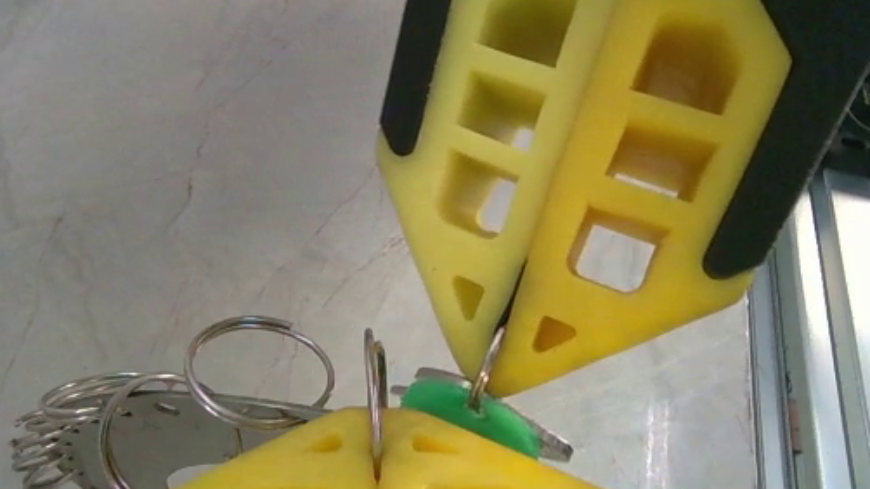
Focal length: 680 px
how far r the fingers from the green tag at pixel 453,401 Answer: about 1.2 centimetres
